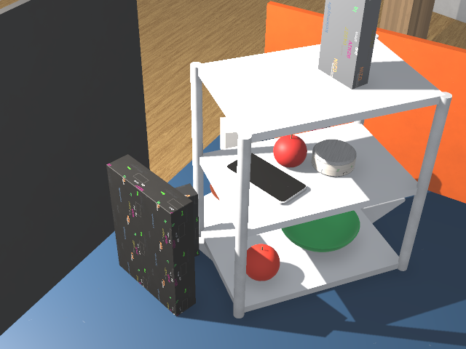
Say whether the phone located at (271, 180) sits closer to the lens than the surface at (167, 169) does.
(A) Yes
(B) No
A
What is the distance between the camera and the can located at (333, 158)?
(A) 4.0 feet
(B) 2.2 feet
(C) 7.4 feet
A
Give the depth of the surface at (47, 42) relative to the camera.
(A) 2.5 feet
(B) 19.2 feet
(C) 4.9 feet
(D) 9.7 feet
C
Measured from the camera, is the box located at (153, 233) farther than the surface at (286, 250)?
(A) No
(B) Yes
A
Distance, the phone located at (271, 180) to the box located at (153, 233)?
(A) 0.8 feet
(B) 1.3 feet
A
